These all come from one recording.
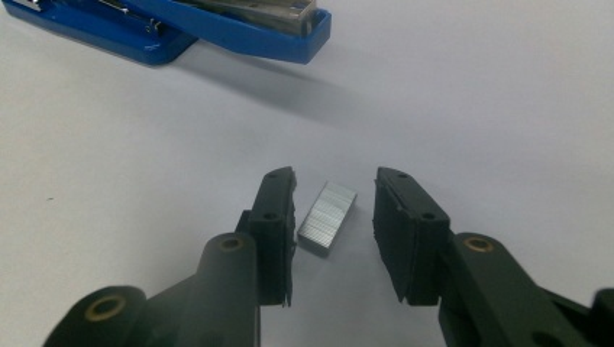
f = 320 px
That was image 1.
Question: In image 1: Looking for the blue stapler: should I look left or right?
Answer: left

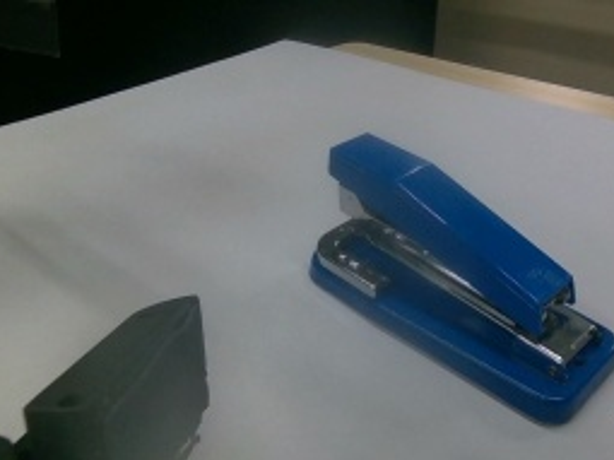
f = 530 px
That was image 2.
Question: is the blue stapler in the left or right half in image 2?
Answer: right

